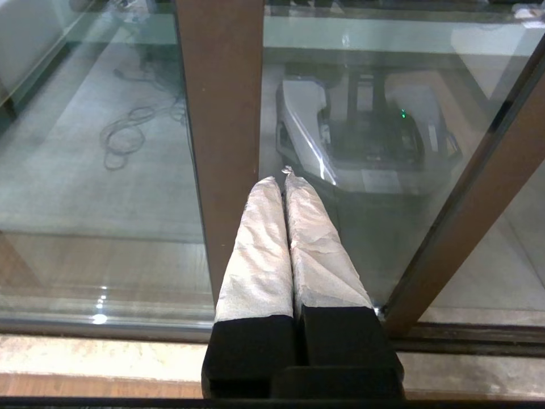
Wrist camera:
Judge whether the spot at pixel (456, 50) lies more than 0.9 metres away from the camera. No
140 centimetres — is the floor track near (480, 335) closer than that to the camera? Yes
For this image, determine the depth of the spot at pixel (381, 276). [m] Depth: 0.880 metres.
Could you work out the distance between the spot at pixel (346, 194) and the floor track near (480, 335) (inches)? About 25.8 inches apart.
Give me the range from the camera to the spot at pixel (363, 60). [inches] 17.6 inches, roughly.
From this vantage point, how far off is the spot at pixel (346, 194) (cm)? Estimated at 65.0 centimetres.
